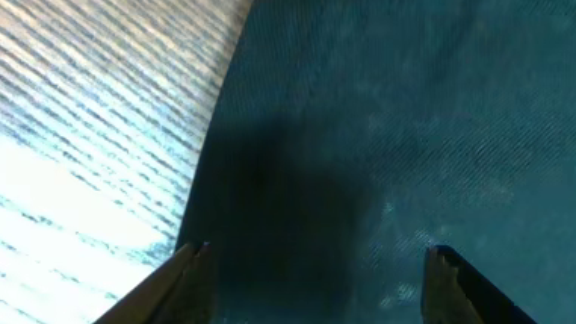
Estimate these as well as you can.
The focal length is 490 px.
range to the garment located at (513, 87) from gripper tips - 2.8 inches
